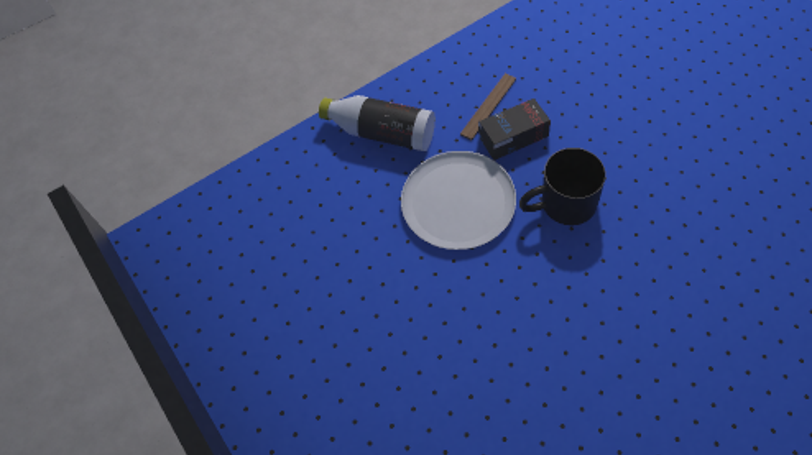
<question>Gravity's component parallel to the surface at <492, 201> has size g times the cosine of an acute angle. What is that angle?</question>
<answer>90°</answer>
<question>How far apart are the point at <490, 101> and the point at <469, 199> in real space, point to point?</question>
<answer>16.8 centimeters</answer>
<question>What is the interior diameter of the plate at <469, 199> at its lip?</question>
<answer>14.8 centimeters</answer>
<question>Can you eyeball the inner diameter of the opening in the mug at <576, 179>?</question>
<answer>7.3 centimeters</answer>
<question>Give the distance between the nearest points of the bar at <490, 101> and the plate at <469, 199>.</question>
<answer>2.7 centimeters</answer>
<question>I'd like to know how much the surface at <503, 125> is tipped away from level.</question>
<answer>0°</answer>
